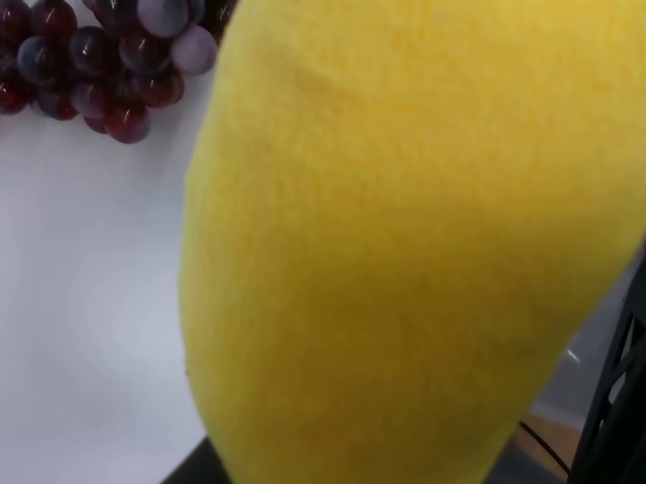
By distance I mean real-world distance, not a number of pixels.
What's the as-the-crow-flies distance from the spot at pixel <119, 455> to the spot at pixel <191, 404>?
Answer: 0.049 meters.
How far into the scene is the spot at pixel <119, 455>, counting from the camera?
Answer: 0.342 meters.
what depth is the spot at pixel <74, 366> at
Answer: 0.326 meters.
